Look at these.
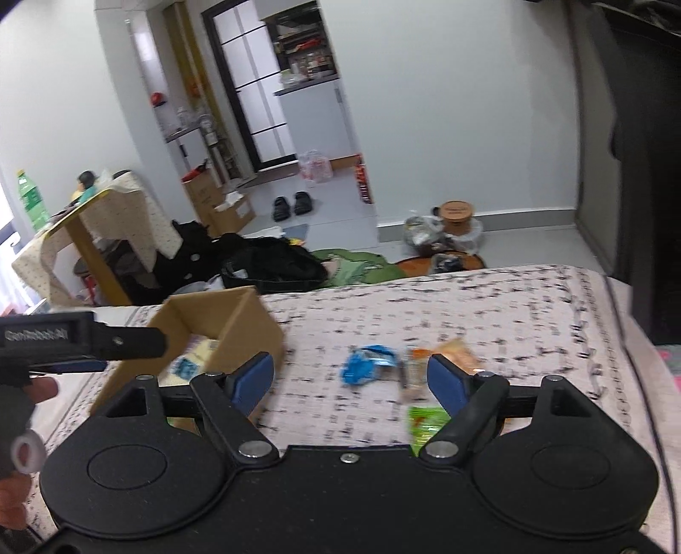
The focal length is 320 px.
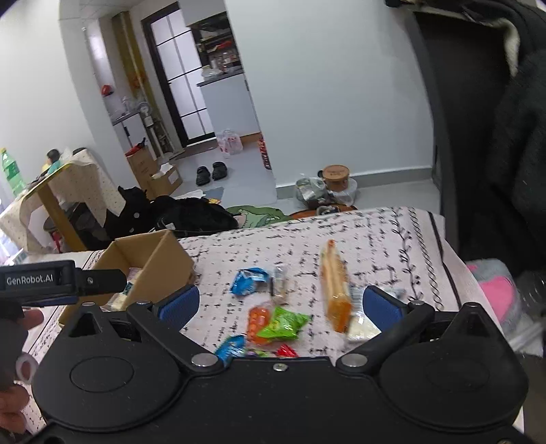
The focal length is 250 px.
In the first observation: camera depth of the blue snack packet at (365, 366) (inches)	11.6
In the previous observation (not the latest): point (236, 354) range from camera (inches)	11.1
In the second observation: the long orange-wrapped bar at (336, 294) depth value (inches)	10.0
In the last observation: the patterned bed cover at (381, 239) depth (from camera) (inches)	13.6
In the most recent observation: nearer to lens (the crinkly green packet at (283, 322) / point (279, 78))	crinkly green packet at (283, 322)
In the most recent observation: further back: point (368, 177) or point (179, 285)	point (368, 177)
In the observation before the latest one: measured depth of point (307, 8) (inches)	69.2
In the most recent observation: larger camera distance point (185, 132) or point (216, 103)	point (185, 132)
